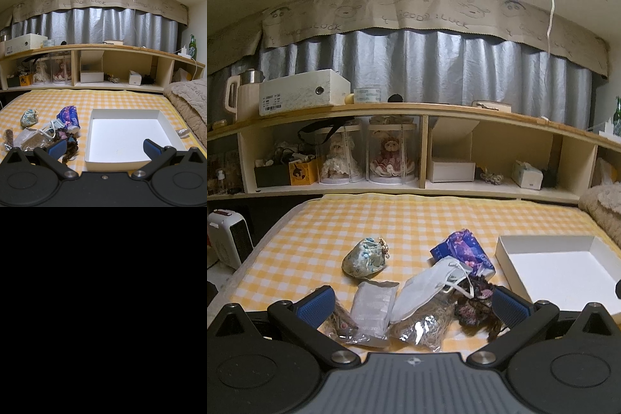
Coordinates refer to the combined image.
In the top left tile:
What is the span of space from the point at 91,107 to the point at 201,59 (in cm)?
102.2

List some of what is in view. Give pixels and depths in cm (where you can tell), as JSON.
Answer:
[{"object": "green bottle", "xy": [192, 48], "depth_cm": 75.2}, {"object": "long wooden shelf", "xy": [103, 48], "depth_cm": 68.6}, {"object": "small clear wrapper", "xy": [183, 132]}, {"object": "folded beige fleece blanket", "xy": [202, 103], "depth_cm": 42.5}, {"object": "shallow white box", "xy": [125, 135], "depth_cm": 43.6}]

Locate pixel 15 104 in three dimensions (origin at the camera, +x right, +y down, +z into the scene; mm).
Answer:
(-534, -1, 577)

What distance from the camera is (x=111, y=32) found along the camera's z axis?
2.997 ft

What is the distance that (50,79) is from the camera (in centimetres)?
88.8

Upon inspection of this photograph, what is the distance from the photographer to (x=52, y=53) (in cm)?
79.2

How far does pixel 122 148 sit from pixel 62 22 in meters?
1.120

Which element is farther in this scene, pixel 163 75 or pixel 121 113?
pixel 163 75

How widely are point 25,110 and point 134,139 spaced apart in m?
0.562

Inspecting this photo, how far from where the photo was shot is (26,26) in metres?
0.844

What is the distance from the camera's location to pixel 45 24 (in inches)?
33.12

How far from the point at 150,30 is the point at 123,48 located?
0.488m

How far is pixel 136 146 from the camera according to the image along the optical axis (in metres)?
0.382

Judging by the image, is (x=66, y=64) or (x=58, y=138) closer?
(x=58, y=138)

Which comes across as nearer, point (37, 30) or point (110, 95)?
point (110, 95)

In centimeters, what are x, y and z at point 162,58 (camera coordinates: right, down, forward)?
(49.2, -38.5, 86.3)

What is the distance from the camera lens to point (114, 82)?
0.887m

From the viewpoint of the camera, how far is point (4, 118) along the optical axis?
44.7 centimetres
